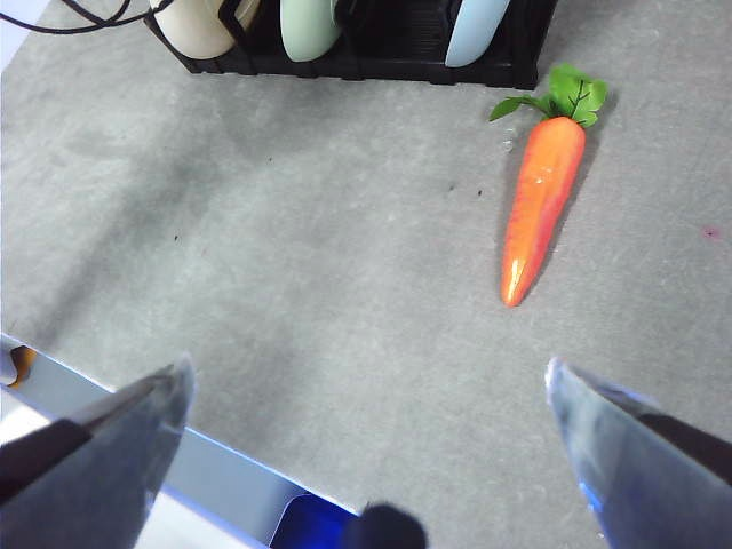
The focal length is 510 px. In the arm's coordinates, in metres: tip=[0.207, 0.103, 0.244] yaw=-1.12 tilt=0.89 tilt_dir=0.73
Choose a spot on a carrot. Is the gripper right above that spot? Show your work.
Carrot: pixel (553, 157)
Spot straight below the gripper: (488, 474)
Gap right in the picture ≈ 0.070 m
Gap up in the picture ≈ 0.202 m
Picture right, in the arm's axes = (cos(yaw), sin(yaw)) = (cos(-1.12), sin(-1.12)) = (0.436, -0.900)
Picture up, in the arm's axes = (-sin(yaw), cos(yaw)) = (0.900, 0.436)
Move = gap right × picture right + gap up × picture up = 0.070 × (0.436, -0.900) + 0.202 × (0.900, 0.436) = (0.212, 0.025) m
New position = tip + move = (0.207, 0.103) + (0.212, 0.025) = (0.419, 0.128) m
Distance to move = √(0.212² + 0.025²) = 0.213 m
Lined up (within 0.02 m)? 0.213 ≥ 0.02, so no
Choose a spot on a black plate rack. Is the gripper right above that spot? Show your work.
Black plate rack: pixel (392, 39)
Spot straight below the gripper: (488, 474)
Gap right in the picture ≈ -0.051 m
Gap up in the picture ≈ 0.390 m
Picture right, in the arm's axes = (cos(yaw), sin(yaw)) = (cos(-1.12), sin(-1.12)) = (0.436, -0.900)
Picture up, in the arm's axes = (-sin(yaw), cos(yaw)) = (0.900, 0.436)
Move = gap right × picture right + gap up × picture up = -0.051 × (0.436, -0.900) + 0.390 × (0.900, 0.436) = (0.329, 0.216) m
New position = tip + move = (0.207, 0.103) + (0.329, 0.216) = (0.536, 0.319) m
Distance to move = √(0.329² + 0.216²) = 0.394 m
Lined up (within 0.02 m)? 0.394 ≥ 0.02, so no
